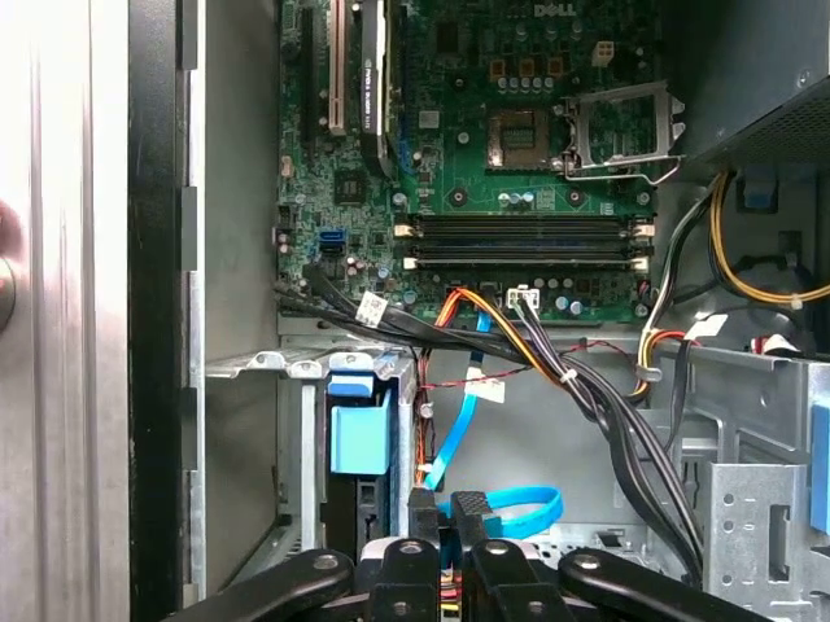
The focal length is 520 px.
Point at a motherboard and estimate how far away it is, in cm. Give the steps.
Position in the image: (474, 143)
Endpoints: (280, 161), (678, 161)
Span in the image = 678 − 280 = 398 px
Real span ≈ 24.7 cm
Distance = focal length × real span ÷ span in the image = 520 × 24.7 ÷ 398 = 32.3 cm
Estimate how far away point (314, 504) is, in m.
0.208
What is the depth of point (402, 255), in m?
0.334
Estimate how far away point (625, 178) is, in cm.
32.2
